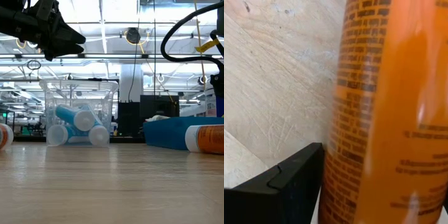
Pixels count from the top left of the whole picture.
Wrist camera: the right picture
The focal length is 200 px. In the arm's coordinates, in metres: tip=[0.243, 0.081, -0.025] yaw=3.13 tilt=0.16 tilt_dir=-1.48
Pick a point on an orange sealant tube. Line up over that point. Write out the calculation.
Orange sealant tube: at (405, 106)
Going straight down, the gripper lands at: (375, 147)
Offset right in the picture ≈ 0.005 m
Offset up in the picture ≈ 0.030 m
Picture right, in the arm's axes = (cos(yaw), sin(yaw)) = (cos(3.13), sin(3.13)) = (-1.000, 0.012)
Picture up, in the arm's axes = (-sin(yaw), cos(yaw)) = (-0.012, -1.000)
Move = offset right × picture right + offset up × picture up = 0.005 × (-1.000, 0.012) + 0.030 × (-0.012, -1.000) = (-0.005, -0.030) m
New position = tip + move = (0.243, 0.081) + (-0.005, -0.030) = (0.238, 0.051) m
Distance to move = √((-0.005)² + (-0.030)²) = 0.030 m
Lined up before the move (within 0.02 m)? 0.030 ≥ 0.02, so no
